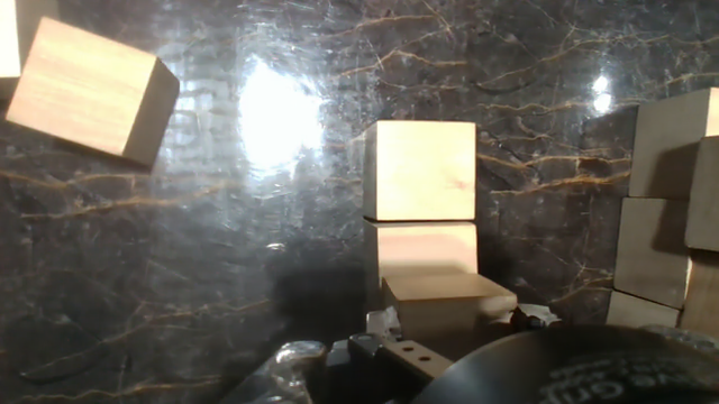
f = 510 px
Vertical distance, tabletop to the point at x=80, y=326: 0.0 cm
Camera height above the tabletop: 28.9 cm
